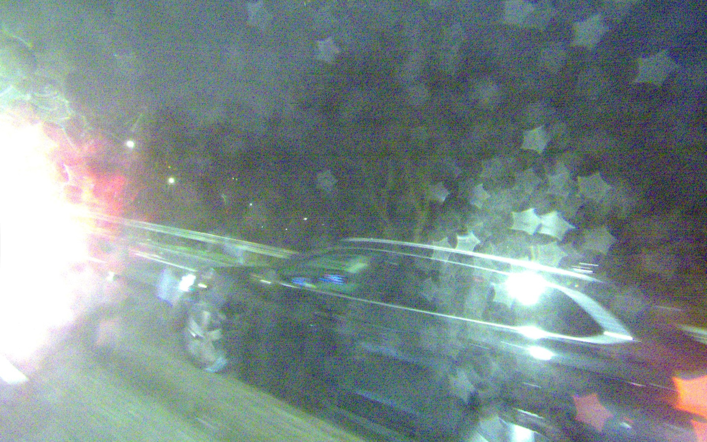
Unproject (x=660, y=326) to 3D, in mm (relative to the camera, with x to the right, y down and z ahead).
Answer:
(1645, 494, 1955)

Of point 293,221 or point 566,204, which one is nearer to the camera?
point 566,204

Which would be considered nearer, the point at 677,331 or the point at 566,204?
the point at 677,331

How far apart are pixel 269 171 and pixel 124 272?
1110 centimetres

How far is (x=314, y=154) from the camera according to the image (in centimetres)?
1969

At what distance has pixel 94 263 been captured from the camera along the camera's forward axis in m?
8.50

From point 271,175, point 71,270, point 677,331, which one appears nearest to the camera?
point 677,331

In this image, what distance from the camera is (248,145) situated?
39652mm

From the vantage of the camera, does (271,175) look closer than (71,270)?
No

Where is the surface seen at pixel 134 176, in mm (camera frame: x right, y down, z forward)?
(-18640, -4456, 30776)

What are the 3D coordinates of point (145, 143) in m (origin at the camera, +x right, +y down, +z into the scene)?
(-18.60, -7.41, 32.18)

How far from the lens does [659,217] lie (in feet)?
38.8

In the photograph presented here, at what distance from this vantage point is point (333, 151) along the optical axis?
2130 centimetres

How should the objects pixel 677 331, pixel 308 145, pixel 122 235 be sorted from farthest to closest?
pixel 308 145 > pixel 122 235 > pixel 677 331

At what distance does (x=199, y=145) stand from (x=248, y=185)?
58.5 feet

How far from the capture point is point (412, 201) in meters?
13.2

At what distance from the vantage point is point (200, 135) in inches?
1207

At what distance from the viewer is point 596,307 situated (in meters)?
2.01

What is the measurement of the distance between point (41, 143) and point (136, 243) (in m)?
10.5

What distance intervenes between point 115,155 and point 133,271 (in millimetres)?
27528

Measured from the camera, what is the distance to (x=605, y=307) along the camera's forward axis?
2092 mm

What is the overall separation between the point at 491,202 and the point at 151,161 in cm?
2911

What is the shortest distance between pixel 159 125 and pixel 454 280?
1317 inches
